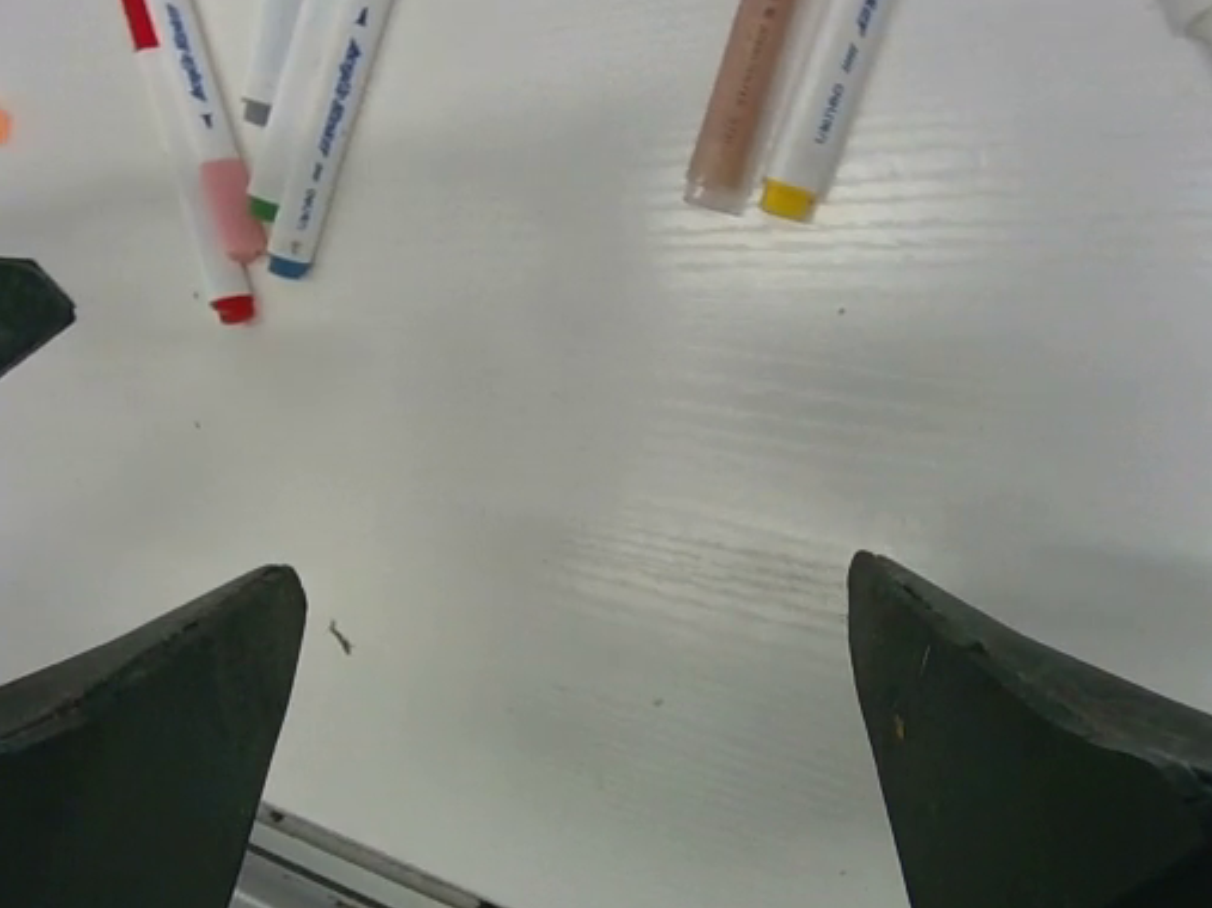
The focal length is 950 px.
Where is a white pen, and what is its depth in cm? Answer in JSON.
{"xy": [816, 130], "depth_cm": 20.0}
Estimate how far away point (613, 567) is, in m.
0.248
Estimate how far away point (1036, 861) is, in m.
0.084
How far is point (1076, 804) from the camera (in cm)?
7.6
